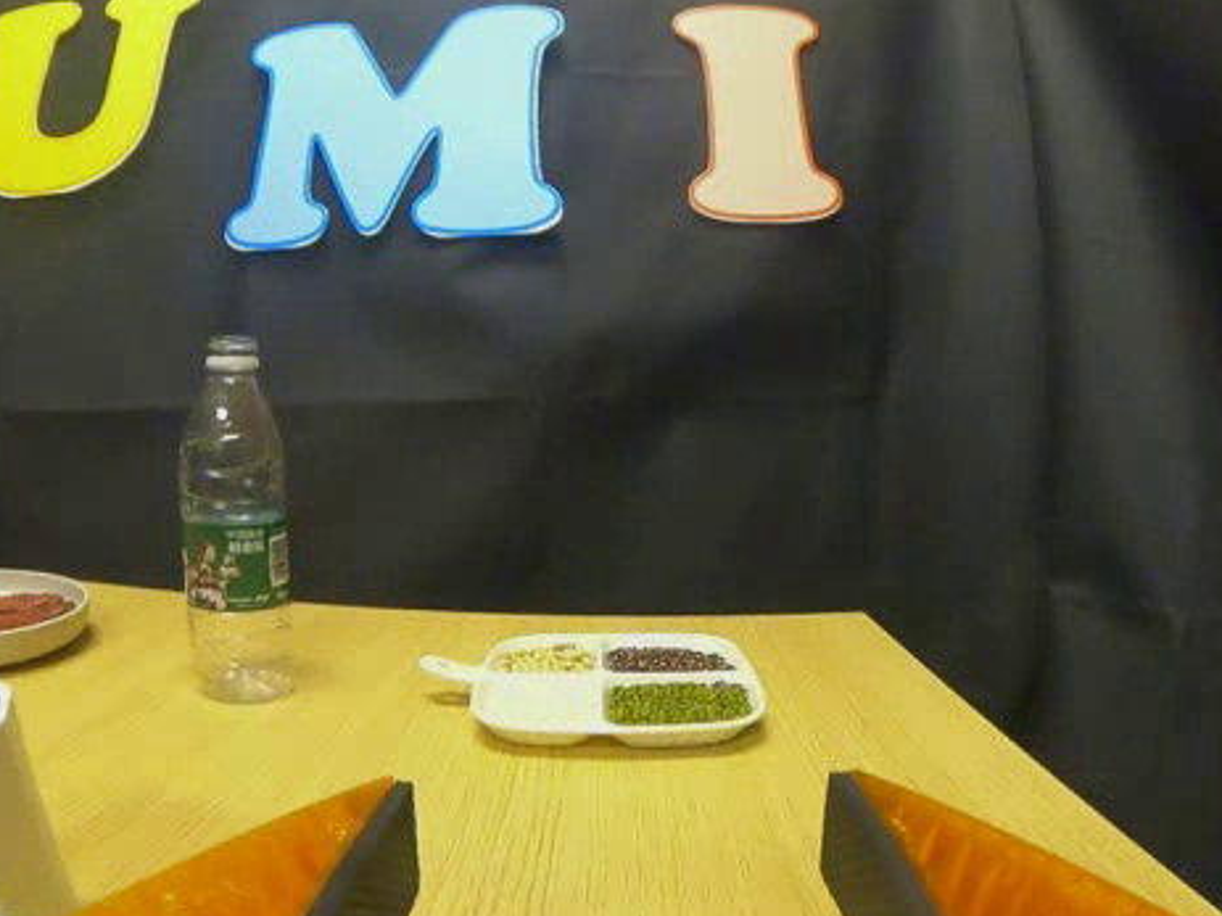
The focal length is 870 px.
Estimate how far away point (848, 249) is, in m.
0.821
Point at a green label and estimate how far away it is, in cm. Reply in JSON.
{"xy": [241, 553], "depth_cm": 44.4}
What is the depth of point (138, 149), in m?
0.782
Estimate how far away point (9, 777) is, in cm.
16.7
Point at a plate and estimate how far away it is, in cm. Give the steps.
Pixel: (545, 703)
Opposite edges: (465, 688), (761, 688)
Span in the image = 761 − 465 = 296 px
Physical span ≈ 15.1 cm
Depth = focal length × physical span / span in the image = 870 × 15.1 / 296 = 44.4 cm
